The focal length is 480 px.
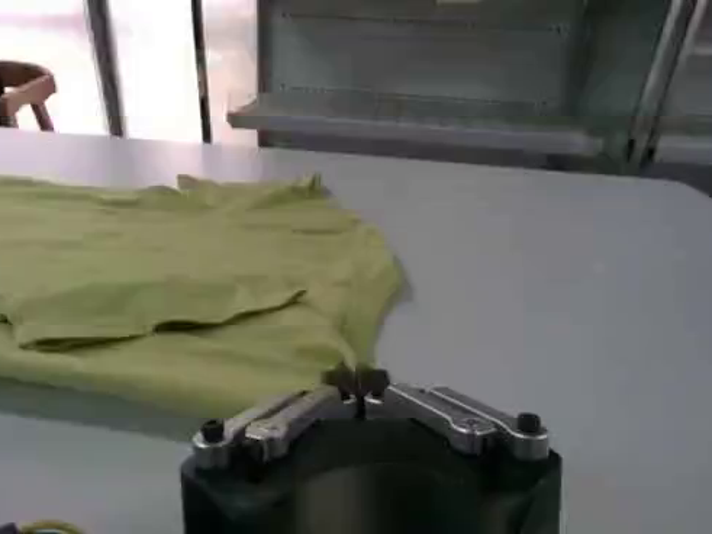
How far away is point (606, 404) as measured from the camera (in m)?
0.25

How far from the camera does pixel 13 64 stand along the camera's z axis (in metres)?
1.70

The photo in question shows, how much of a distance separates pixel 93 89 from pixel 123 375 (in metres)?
2.02

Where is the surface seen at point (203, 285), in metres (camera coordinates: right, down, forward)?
(-0.101, 0.012, 0.314)

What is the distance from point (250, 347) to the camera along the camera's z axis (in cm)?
26.9

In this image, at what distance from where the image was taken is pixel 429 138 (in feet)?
3.82

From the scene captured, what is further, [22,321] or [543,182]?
[543,182]

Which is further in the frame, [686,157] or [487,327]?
[686,157]

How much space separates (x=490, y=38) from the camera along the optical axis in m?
1.39

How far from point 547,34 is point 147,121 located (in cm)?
145.0

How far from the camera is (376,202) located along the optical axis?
502 millimetres

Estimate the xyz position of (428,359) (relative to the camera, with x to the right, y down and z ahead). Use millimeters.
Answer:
(41, 53, 276)

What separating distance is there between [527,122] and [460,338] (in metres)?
1.11

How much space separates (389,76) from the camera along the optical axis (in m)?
1.46

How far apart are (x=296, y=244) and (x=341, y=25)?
1.23 meters

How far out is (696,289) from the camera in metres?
0.37

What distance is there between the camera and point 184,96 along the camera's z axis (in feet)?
5.90

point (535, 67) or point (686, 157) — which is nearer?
point (686, 157)

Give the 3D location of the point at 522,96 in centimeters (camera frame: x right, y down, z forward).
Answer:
(49.5, -50.6, 144.8)

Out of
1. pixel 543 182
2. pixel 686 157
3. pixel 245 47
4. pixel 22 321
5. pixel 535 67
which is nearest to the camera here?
pixel 22 321

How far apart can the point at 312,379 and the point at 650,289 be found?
27.4 cm

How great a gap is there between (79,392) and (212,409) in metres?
0.07

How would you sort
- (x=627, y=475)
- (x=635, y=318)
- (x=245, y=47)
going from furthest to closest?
(x=245, y=47), (x=635, y=318), (x=627, y=475)
